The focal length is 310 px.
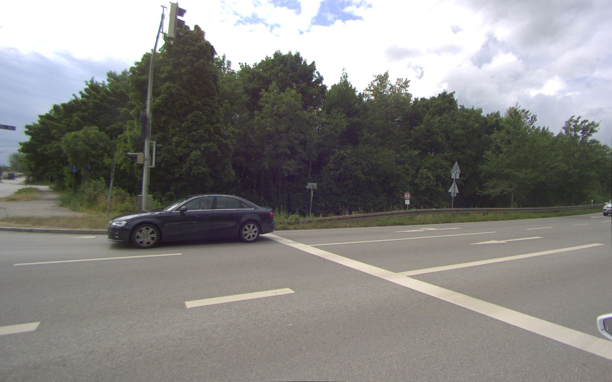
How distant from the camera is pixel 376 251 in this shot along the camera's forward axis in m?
8.05

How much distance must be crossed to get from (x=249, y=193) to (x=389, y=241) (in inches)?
764

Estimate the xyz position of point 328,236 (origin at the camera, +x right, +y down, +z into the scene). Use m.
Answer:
(0.68, 1.40, 10.51)

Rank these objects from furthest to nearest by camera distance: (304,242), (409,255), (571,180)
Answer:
(571,180)
(304,242)
(409,255)

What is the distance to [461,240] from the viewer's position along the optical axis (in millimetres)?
10391

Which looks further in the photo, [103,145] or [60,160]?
[60,160]

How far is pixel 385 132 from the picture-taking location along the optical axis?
34919 millimetres

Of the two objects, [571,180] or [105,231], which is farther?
[571,180]

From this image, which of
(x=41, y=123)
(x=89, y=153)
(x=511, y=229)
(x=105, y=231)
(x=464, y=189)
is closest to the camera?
(x=105, y=231)

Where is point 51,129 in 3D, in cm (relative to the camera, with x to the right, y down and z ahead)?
(-2245, -539, 2738)

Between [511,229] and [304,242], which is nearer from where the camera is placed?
[304,242]

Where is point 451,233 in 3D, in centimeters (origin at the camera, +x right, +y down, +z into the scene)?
(557, 151, 1219)

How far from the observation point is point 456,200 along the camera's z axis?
36266mm

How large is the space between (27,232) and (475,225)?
18.0 meters

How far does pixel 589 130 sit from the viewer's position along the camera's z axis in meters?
39.4

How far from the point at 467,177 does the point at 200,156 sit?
1234 inches

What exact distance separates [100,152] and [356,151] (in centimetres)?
2149

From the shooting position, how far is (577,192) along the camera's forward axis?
4041 centimetres

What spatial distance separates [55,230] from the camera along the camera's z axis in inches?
388

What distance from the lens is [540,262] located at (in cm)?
710

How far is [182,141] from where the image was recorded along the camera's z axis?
17586 mm

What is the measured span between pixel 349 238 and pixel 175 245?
17.2 ft

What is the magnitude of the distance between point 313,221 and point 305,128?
15.8 metres
